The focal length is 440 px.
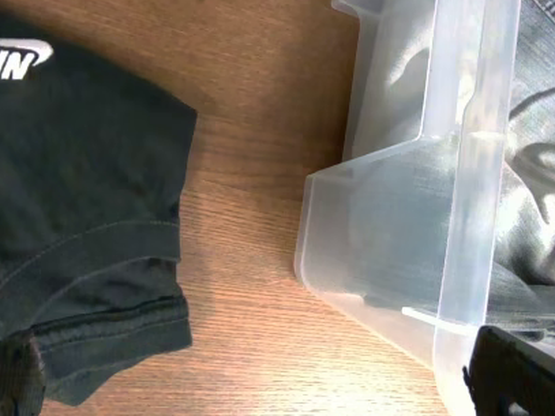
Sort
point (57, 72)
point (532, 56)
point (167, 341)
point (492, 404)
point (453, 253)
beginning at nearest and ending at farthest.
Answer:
1. point (492, 404)
2. point (453, 253)
3. point (57, 72)
4. point (167, 341)
5. point (532, 56)

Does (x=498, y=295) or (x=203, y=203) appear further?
(x=203, y=203)

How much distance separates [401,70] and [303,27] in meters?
0.07

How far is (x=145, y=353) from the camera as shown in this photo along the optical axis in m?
0.21

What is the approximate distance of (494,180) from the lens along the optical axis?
0.390 feet

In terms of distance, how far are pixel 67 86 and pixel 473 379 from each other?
0.18m

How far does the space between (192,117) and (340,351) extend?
16.5 cm

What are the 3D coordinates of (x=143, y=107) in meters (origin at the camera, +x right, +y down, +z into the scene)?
(-0.064, -0.048, 0.207)

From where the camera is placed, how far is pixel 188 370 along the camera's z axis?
23.7 centimetres

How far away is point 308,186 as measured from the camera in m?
0.26

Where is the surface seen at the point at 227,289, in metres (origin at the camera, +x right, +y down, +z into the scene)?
(-0.028, 0.045, 0.246)

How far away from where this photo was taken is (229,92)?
0.801ft

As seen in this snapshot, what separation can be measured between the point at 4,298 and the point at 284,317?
0.479 feet

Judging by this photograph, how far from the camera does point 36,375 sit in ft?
0.30

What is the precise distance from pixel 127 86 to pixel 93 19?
44mm

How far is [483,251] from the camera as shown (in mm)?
118

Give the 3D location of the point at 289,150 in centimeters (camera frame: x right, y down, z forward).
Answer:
(0.7, -3.4, 26.0)

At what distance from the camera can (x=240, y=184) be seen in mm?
248

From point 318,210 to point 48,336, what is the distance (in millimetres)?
148

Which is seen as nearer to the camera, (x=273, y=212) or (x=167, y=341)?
(x=167, y=341)

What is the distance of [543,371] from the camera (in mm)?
75

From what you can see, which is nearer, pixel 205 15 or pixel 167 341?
pixel 167 341

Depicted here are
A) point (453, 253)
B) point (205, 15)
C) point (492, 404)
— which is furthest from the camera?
point (205, 15)
